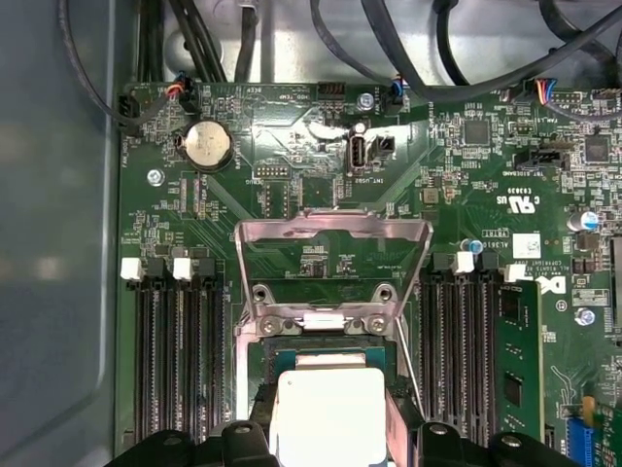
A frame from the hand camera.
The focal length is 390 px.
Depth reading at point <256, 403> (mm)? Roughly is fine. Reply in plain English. Roughly 135 millimetres.
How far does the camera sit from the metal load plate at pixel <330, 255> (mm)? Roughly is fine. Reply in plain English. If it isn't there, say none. It's roughly 173 millimetres from the lens.
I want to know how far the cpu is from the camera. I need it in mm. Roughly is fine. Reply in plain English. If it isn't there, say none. It's about 147 millimetres away.
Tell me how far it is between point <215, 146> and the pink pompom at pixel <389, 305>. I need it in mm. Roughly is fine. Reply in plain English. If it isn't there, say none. none
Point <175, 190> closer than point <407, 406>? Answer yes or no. no
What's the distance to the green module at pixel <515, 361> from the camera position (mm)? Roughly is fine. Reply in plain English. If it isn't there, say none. I'd say 155 millimetres.
